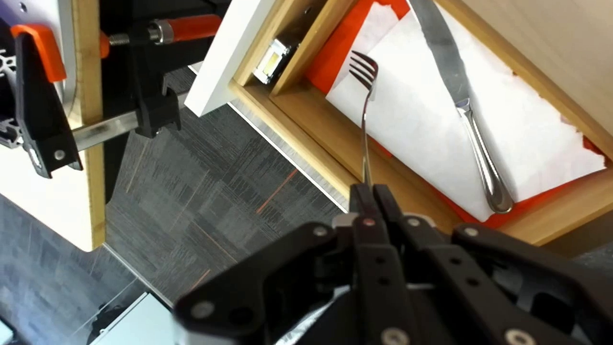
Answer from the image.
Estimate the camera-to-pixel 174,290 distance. 228.4 centimetres
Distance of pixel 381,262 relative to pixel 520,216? 28.8 centimetres
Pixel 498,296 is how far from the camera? 8.3 centimetres
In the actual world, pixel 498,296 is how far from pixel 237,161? 153.4 centimetres
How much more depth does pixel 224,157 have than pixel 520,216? 126.5 centimetres
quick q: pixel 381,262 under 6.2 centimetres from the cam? no
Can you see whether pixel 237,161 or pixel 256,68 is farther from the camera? pixel 237,161
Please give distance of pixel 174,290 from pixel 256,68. 230.3 centimetres
